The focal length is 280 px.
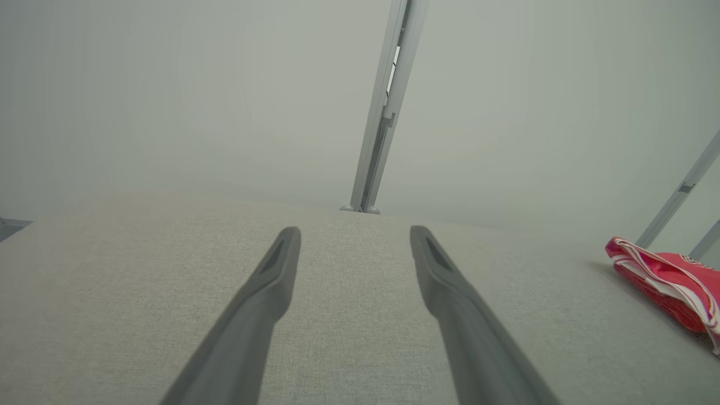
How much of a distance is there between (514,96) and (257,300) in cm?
83.0

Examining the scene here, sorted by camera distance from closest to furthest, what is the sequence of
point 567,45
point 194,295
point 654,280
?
1. point 194,295
2. point 654,280
3. point 567,45

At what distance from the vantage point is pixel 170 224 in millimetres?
355

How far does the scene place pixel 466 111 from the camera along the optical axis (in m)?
0.716

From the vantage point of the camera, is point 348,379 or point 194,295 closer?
point 348,379

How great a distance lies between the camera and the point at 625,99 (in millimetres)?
732

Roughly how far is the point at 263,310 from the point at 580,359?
0.349 m

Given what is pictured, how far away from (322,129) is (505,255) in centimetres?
49.9

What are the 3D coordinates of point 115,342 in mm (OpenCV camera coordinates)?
(-192, 102, 206)

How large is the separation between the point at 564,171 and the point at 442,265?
0.961 metres

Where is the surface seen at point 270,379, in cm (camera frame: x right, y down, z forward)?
(-6.7, 12.5, 20.3)

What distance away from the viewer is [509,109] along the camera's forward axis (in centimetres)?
72.2

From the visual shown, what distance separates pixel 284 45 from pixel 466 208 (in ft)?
2.174

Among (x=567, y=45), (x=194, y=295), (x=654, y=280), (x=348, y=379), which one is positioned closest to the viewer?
(x=348, y=379)

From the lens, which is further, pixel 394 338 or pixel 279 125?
pixel 279 125

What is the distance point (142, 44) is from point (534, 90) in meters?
0.928

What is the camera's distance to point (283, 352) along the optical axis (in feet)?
0.739

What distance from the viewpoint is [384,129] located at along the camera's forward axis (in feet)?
2.371

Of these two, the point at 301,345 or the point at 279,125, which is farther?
the point at 279,125

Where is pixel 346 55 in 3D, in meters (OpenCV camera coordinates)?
(-0.032, -0.354, 0.618)

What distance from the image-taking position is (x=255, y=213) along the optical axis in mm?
422

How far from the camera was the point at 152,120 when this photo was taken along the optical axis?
0.642 metres

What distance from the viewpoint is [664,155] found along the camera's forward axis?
32.56 inches
